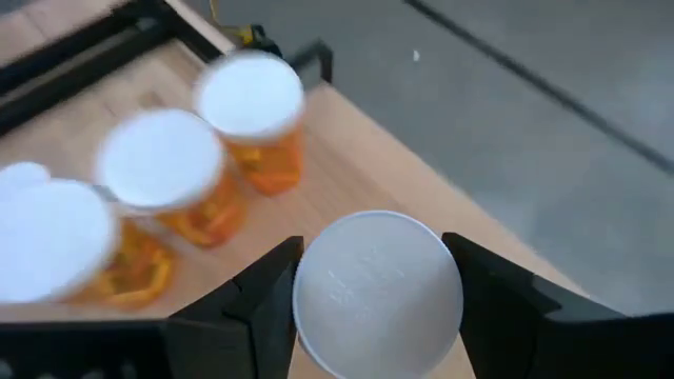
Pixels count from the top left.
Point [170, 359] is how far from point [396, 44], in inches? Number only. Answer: 68.8
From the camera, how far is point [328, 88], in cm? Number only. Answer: 23.1
